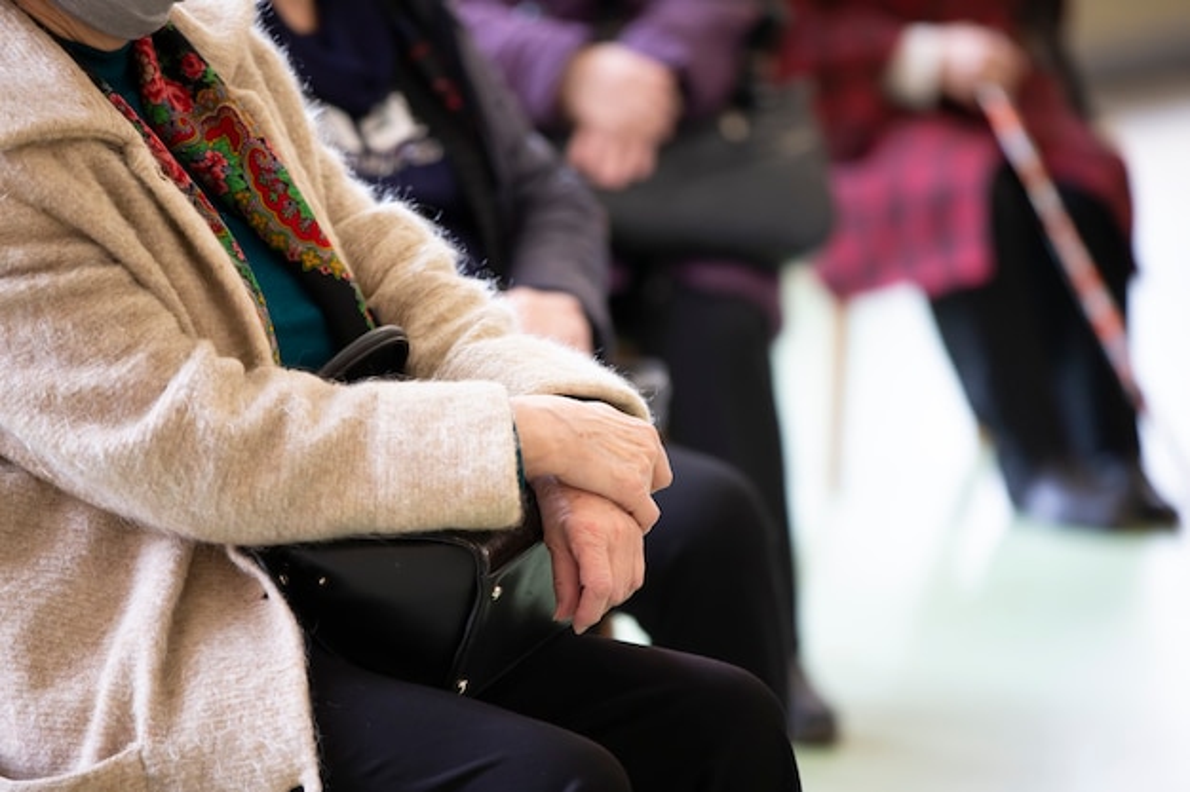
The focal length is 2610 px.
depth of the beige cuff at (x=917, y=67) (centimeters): 360.8
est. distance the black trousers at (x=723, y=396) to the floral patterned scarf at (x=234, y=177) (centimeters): 97.4
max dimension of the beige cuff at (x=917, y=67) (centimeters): 11.9
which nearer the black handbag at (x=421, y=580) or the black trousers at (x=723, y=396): black handbag
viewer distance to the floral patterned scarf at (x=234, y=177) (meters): 2.269
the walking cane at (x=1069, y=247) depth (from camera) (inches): 140.7
